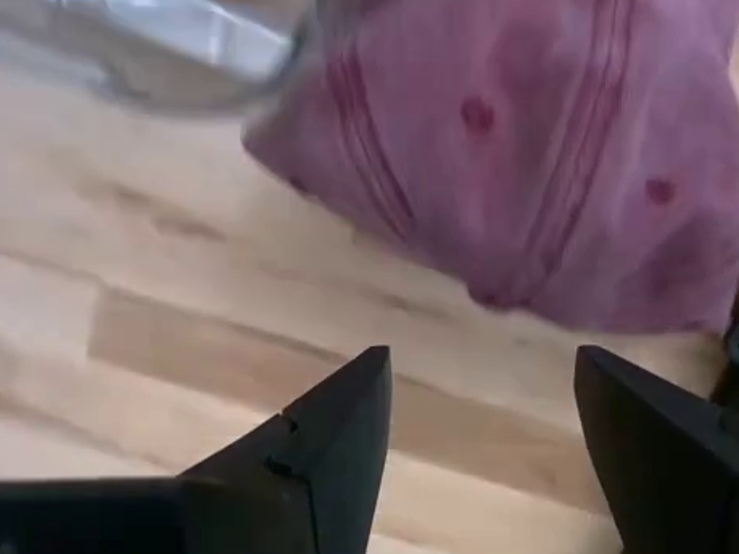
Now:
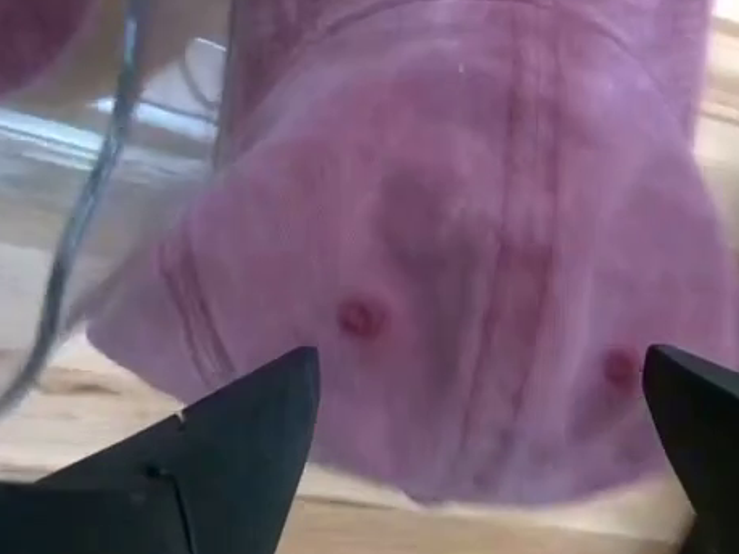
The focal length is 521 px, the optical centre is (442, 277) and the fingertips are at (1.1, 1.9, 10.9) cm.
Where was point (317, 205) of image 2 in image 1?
[458, 33]
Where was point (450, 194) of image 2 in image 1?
[553, 35]
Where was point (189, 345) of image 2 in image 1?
[342, 131]
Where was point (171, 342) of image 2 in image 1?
[328, 130]
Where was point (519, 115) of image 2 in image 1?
out of view
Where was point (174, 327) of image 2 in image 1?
[332, 119]
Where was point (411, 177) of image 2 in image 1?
[525, 23]
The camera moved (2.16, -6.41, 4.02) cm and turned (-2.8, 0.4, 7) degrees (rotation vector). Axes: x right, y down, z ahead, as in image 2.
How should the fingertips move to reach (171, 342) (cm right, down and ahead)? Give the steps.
In image 1: (328, 130)
Lens distortion: small
With the camera's turn undone = (328, 130) rotated by (2.8, -0.4, -7) degrees = (304, 117)
Parallax in y = 117 − 342 = -225 px
Pixels from centre = 117 − 277 = -160 px
Depth = (focal length × move down − pixels from centre × move ahead) ÷ parallax = (521 × (-6.41) − (-160) × 4.02) ÷ (-225) = (-3339.61 − (-643.2)) ÷ (-225) = -2696.41 ÷ (-225) = 12.0 cm
Right of the camera = (x − centre x) × depth ÷ focal length = (171 − 442) × 12.0 ÷ 521 = -6.2 cm
Down from the camera = (y − centre y) × depth ÷ focal length = (342 − 277) × 12.0 ÷ 521 = 1.5 cm
From the fingertips = (right, down, depth) − fingertips = (-6.2, 1.5, 12.0) − (1.1, 1.9, 10.9) = (-7.3, -0.4, 1.1) cm
Would the fingertips close on that exact spot? no
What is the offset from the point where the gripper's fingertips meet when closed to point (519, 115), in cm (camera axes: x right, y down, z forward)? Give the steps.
In image 1: out of view, so can't triangulate
Depth ≈ 13.8 cm
Right of the camera = (x − centre x) × depth ÷ focal length = (519 − 442) × 13.8 ÷ 521 = 2.0 cm
Down from the camera = (y − centre y) × depth ÷ focal length = (115 − 277) × 13.8 ÷ 521 = -4.3 cm
From the fingertips = (right, down, depth) − fingertips = (2.0, -4.3, 13.8) − (1.1, 1.9, 10.9) = (0.9, -6.2, 2.9) cm
Would the fingertips close on that exact spot? no
